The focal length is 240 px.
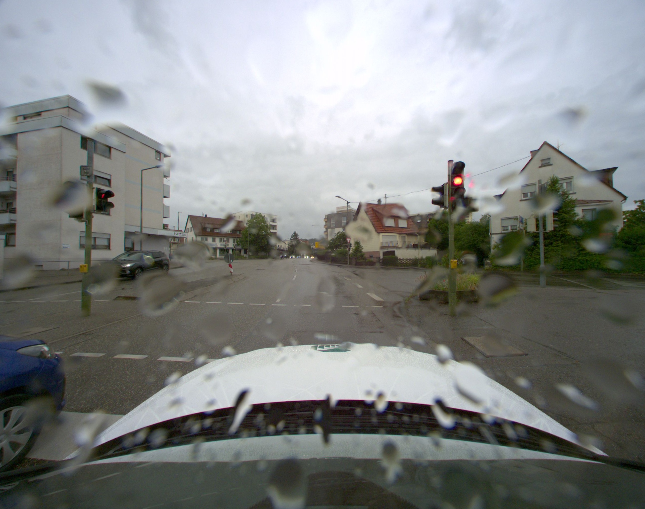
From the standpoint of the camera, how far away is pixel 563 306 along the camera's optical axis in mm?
5755

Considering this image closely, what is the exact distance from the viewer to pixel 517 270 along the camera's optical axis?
1985 cm

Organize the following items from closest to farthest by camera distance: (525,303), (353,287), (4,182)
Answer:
1. (525,303)
2. (353,287)
3. (4,182)

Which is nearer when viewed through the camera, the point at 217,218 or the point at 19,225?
the point at 19,225

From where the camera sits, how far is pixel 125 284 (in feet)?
38.6

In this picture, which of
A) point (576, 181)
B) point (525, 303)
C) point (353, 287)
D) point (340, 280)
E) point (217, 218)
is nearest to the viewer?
point (525, 303)

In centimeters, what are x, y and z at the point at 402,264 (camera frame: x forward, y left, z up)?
(2751, -865, -131)

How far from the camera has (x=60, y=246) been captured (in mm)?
19947

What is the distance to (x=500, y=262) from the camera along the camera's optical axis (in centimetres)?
2054

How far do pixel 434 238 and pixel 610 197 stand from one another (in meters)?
21.8

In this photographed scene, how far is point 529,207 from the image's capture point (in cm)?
2170

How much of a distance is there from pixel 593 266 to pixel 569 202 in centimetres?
484

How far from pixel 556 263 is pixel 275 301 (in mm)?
21653

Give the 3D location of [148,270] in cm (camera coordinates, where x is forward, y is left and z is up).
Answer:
(1470, 1086, -103)

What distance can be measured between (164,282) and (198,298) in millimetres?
5997

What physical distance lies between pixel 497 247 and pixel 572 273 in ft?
17.0

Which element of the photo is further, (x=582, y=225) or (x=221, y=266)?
(x=582, y=225)

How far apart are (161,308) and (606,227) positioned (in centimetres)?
2605

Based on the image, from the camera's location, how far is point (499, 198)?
75.8 feet

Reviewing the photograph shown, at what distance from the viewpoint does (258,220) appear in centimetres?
7500

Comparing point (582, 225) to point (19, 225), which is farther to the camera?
point (19, 225)

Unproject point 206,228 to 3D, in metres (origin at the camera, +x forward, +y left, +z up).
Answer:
(71.95, 35.99, 7.22)

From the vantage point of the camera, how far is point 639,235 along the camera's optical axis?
52.3 feet
